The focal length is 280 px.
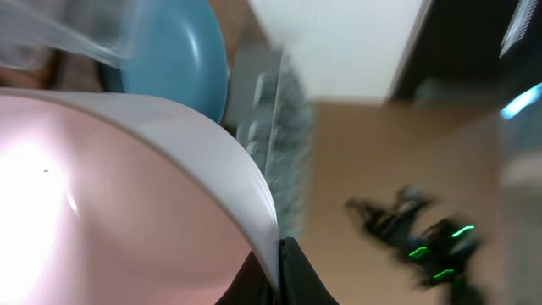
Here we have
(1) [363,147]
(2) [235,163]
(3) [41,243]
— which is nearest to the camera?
(2) [235,163]

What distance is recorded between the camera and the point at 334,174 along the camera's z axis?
1081 mm

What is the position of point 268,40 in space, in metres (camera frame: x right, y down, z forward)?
(-0.011, -0.297, 0.725)

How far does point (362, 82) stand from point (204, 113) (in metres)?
0.699

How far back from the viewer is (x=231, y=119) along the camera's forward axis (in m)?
0.532

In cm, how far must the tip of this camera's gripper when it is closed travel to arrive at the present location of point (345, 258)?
102.0

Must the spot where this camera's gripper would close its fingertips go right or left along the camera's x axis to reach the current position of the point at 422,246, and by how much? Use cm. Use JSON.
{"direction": "right", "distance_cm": 27.1}

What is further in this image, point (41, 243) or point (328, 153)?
point (328, 153)

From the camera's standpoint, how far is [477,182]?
0.933 metres

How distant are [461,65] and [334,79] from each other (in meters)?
0.370

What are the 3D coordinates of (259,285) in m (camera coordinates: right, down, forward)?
(-0.003, 0.030, 0.063)

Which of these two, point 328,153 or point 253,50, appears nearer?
point 253,50

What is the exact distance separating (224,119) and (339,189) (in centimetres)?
67.0

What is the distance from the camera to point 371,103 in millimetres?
1083

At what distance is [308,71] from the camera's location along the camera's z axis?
0.907m

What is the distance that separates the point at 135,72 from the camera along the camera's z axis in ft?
1.019

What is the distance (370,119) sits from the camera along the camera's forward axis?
1.076 metres

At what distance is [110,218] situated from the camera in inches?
5.29

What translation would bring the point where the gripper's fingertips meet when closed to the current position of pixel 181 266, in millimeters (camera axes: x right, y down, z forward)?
(-46, 25, 45)

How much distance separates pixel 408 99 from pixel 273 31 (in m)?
0.612

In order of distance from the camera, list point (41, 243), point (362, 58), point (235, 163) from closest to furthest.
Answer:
1. point (235, 163)
2. point (41, 243)
3. point (362, 58)

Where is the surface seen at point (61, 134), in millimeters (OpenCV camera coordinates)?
(-84, -7, 107)

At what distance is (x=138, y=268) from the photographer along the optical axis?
13.9 centimetres

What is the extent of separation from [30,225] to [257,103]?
435 millimetres

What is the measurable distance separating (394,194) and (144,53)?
3.118 feet

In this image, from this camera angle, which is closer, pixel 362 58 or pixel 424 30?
pixel 424 30

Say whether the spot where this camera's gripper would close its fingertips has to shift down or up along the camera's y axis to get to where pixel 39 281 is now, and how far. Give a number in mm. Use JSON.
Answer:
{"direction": "down", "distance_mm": 22}
